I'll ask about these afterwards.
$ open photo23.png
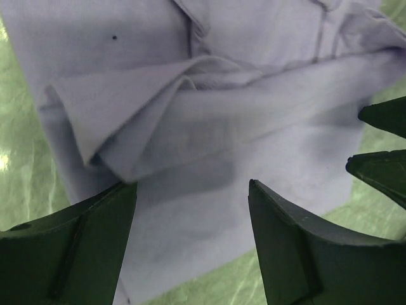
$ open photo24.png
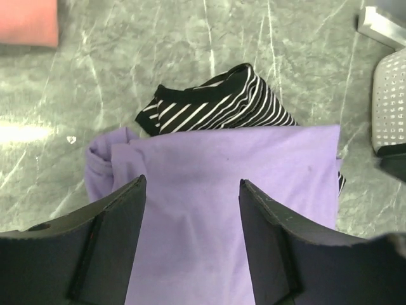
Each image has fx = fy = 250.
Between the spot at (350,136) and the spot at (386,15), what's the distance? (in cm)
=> 26.1 cm.
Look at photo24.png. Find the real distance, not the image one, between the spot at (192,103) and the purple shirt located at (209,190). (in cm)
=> 8.4 cm.
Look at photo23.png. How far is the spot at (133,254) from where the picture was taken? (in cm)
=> 18.8 cm.
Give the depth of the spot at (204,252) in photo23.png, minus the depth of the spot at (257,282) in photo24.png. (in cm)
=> 12.4 cm.
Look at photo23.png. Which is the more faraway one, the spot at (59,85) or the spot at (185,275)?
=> The spot at (185,275).
